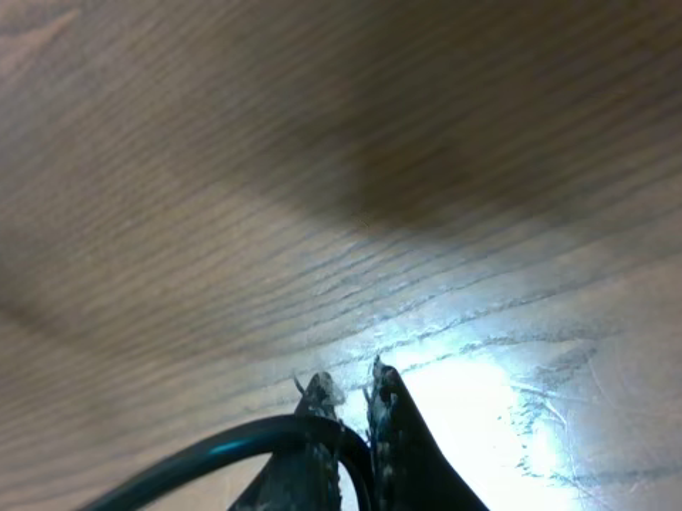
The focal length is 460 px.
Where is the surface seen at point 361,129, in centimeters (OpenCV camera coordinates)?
(0.7, -4.1, 15.0)

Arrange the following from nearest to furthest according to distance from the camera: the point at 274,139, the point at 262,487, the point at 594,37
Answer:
1. the point at 262,487
2. the point at 594,37
3. the point at 274,139

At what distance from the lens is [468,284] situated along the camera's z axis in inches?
5.93

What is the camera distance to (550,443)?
0.153 meters

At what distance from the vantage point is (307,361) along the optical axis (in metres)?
0.168

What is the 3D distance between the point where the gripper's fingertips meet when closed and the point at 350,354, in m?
0.069

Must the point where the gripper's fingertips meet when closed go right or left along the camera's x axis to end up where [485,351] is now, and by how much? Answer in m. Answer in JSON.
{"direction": "right", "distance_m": 0.047}

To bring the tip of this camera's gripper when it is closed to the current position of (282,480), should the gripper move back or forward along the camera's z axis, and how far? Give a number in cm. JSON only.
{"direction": "back", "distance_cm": 3.3}

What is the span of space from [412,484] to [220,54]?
146 mm

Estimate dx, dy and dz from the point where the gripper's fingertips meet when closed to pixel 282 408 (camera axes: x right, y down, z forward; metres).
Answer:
(-0.023, 0.023, 0.078)

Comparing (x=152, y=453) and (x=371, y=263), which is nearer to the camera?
(x=371, y=263)

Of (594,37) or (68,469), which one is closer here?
(594,37)

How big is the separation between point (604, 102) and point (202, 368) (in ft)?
0.538

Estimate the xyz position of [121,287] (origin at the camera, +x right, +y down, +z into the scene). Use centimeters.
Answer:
(-8.5, 1.2, 18.0)

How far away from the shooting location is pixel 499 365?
0.153 metres

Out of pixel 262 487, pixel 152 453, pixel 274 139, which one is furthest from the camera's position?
pixel 152 453

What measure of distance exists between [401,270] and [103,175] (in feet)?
0.383

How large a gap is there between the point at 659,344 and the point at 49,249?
0.222 m

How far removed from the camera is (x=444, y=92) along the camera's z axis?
0.142 meters

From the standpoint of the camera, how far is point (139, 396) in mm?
187

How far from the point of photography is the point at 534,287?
0.146m

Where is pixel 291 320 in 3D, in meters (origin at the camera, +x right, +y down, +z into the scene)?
(-0.018, 0.023, 0.167)

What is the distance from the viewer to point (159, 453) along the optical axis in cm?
19.0

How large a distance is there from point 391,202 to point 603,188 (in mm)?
64

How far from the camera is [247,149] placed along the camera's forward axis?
160 millimetres

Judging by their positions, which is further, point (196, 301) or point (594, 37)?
point (196, 301)

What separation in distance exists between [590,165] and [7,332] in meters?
0.233
